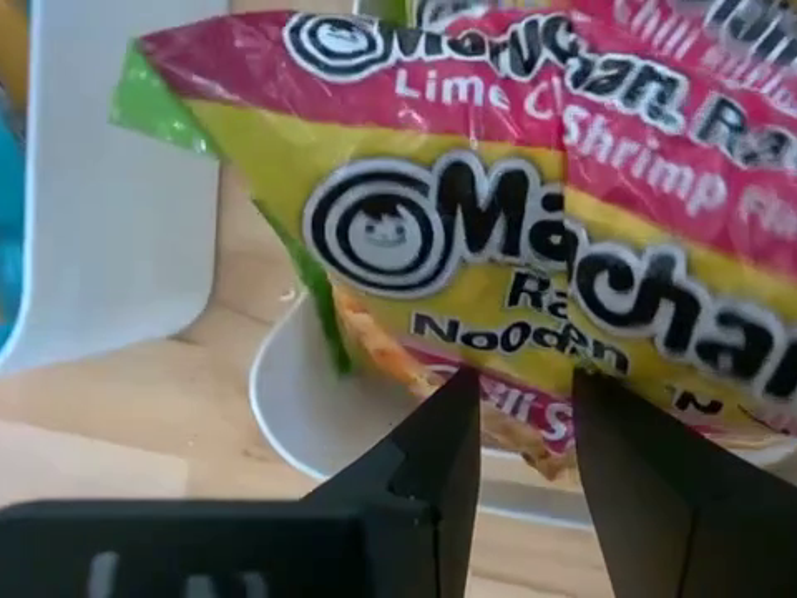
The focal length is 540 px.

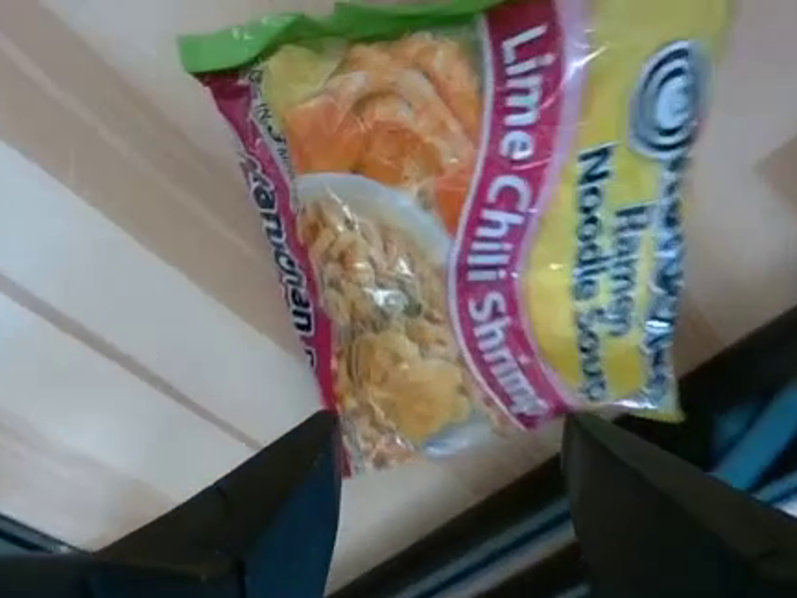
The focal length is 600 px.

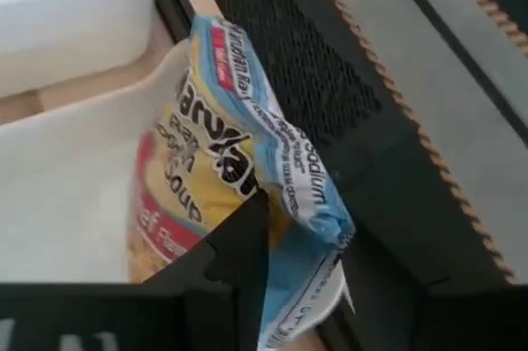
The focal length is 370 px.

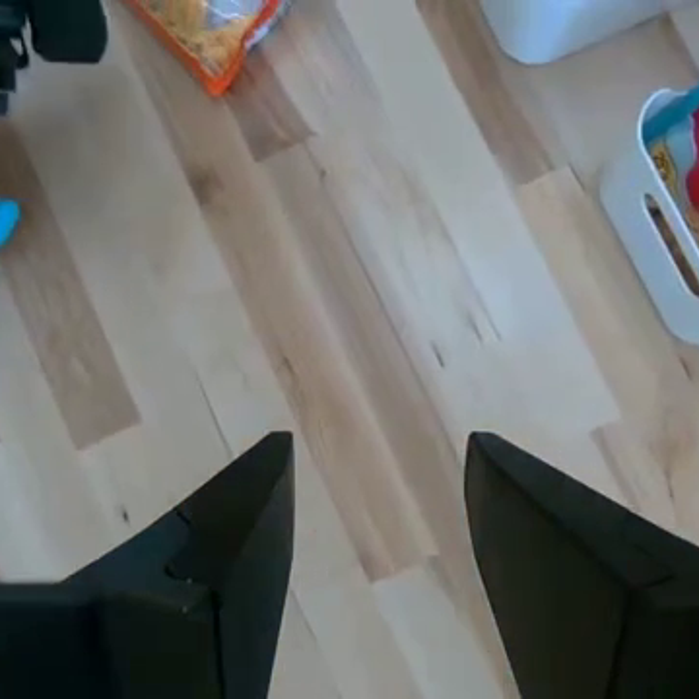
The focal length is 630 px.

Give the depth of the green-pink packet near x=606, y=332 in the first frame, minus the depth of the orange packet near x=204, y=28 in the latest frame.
-28.9 centimeters
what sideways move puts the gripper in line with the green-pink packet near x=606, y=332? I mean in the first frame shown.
0.9 centimeters right
